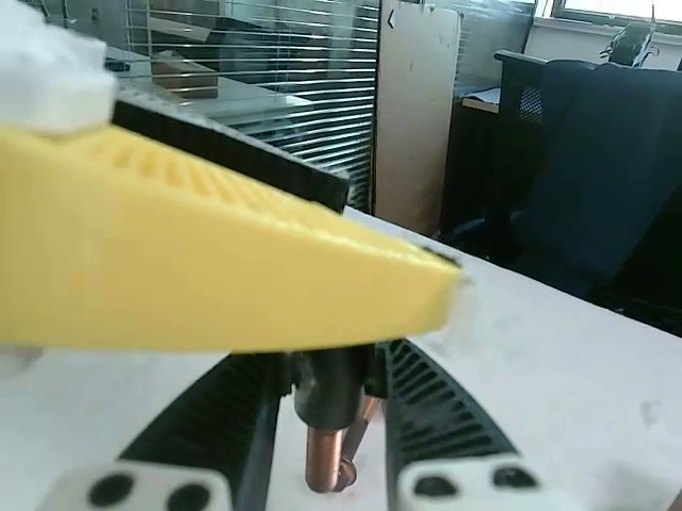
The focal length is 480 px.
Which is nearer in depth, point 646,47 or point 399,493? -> Point 399,493
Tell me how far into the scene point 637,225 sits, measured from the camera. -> 580 millimetres
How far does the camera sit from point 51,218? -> 55 millimetres
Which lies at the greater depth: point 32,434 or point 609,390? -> Point 609,390
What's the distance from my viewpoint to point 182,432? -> 88 millimetres
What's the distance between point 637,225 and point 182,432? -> 623 millimetres
